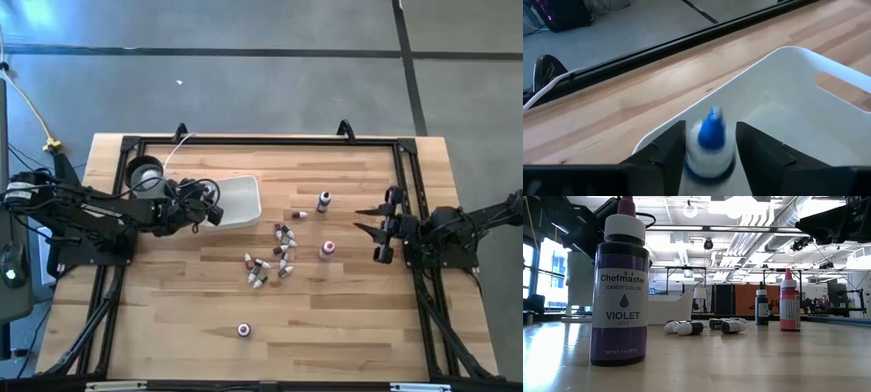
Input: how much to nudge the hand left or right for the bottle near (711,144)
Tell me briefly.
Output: Looks like 0.4 centimetres left.
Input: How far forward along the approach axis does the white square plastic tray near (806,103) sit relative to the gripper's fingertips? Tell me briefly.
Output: About 9.3 centimetres along the axis.
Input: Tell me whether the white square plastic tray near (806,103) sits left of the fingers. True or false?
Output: false
